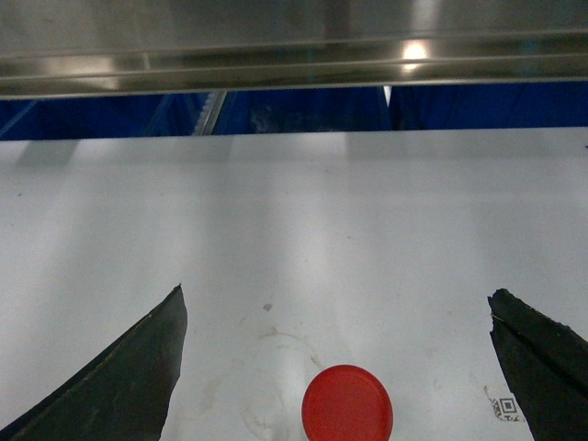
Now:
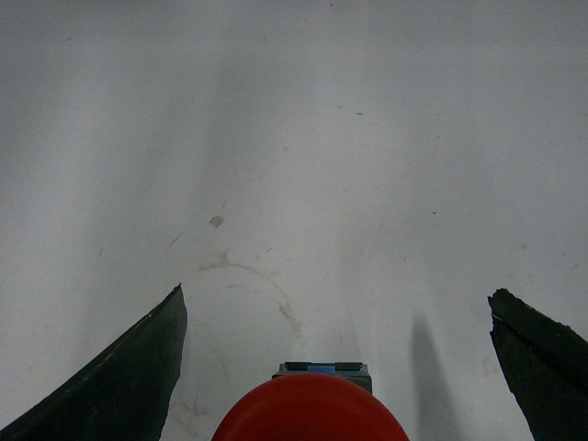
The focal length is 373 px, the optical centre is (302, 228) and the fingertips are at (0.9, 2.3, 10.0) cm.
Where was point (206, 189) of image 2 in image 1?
[259, 288]
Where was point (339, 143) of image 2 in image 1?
[339, 256]
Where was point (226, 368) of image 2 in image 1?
[281, 398]
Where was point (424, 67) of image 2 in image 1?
[384, 207]
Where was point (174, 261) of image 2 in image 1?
[243, 333]
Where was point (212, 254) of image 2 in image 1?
[266, 327]
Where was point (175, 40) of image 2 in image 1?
[231, 193]
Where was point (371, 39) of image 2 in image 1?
[351, 191]
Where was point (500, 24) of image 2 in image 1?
[427, 181]
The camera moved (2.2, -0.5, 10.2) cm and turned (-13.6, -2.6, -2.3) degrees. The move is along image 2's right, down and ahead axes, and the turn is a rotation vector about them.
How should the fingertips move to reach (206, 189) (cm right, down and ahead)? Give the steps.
Same point in image 1: (259, 288)
Lens distortion: small
Without the rotation = (259, 288) rotated by (13.6, 2.6, 2.3) degrees = (276, 197)
Disparity in x = 276 - 206 = 70 px
Pixels from centre = 276 - 302 = -26 px
Depth = (focal length * move right - pixels from centre * move ahead) / disparity = (373 * 2.2 - (-26) * 10.2) / 70 = (820.6 - (-265.2)) / 70 = 1085.8 / 70 = 15.5 cm
Right of the camera = (x - centre x) * depth / focal length = (206 - 302) * 15.5 / 373 = -4.0 cm
Down from the camera = (y - centre y) * depth / focal length = (189 - 228) * 15.5 / 373 = -1.6 cm
From the fingertips = (right, down, depth) - fingertips = (-4.0, -1.6, 15.5) - (0.9, 2.3, 10.0) = (-4.9, -3.9, 5.5) cm
Would closing now pinch that exact spot? no
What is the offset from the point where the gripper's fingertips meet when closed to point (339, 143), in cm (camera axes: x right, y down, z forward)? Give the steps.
Same point in image 1: (339, 256)
Lens distortion: small
Without the rotation = (339, 256) rotated by (13.6, 2.6, 2.3) degrees = (357, 169)
Disparity in y = 169 - 143 = 26 px
Pixels from centre = 169 - 228 = -59 px
Depth = (focal length * move down - pixels from centre * move ahead) / disparity = (373 * (-0.5) - (-59) * 10.2) / 26 = (-186.5 - (-601.8)) / 26 = 415.3 / 26 = 16.0 cm
Right of the camera = (x - centre x) * depth / focal length = (339 - 302) * 16.0 / 373 = 1.6 cm
Down from the camera = (y - centre y) * depth / focal length = (143 - 228) * 16.0 / 373 = -3.6 cm
From the fingertips = (right, down, depth) - fingertips = (1.6, -3.6, 16.0) - (0.9, 2.3, 10.0) = (0.7, -5.9, 6.0) cm
Would closing now pinch that exact spot? no
